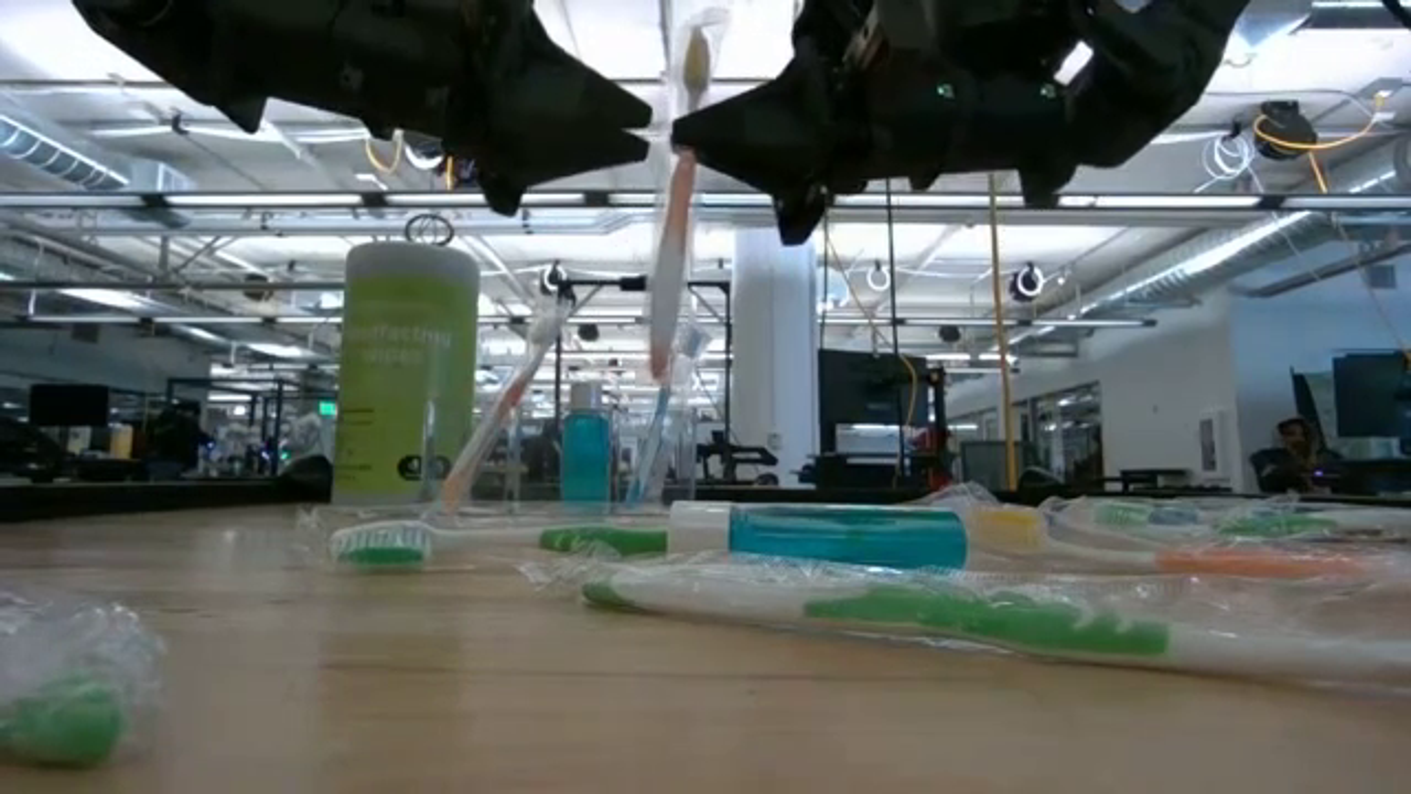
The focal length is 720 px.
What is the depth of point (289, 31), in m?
0.342
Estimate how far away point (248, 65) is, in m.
0.351
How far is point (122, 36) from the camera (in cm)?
34.5
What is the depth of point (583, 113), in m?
0.347
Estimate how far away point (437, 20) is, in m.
0.280
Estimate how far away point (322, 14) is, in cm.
34.3
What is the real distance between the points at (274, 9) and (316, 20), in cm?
2.0
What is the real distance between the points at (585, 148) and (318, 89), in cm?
13.2
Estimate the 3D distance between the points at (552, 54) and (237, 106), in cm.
16.4
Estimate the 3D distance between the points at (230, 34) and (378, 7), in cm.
7.0
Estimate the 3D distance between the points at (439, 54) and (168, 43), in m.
0.167
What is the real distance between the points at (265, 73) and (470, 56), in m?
0.111
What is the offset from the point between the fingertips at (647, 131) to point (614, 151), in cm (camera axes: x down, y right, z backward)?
0.6, -1.9, -1.3
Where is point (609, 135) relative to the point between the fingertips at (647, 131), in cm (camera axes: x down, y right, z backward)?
-0.3, -2.2, -1.6
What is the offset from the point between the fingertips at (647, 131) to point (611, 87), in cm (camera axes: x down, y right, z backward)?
-1.3, -1.5, 2.4
